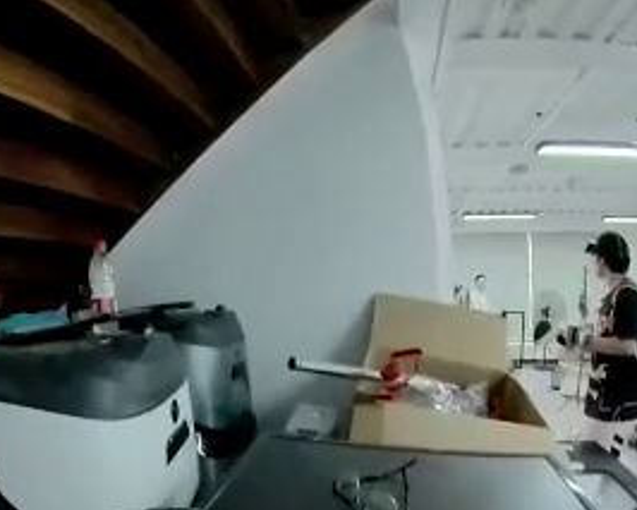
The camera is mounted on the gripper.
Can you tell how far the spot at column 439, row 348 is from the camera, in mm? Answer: I'd say 1511 mm.
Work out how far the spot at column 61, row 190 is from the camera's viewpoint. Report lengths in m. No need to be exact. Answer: 1.19 m or so.
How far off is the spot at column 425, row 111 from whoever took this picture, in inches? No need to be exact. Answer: Roughly 69 in.
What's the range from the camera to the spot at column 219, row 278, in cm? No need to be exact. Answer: About 173 cm.
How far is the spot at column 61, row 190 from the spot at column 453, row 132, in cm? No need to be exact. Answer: ~371 cm
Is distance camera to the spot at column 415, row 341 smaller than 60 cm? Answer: No.
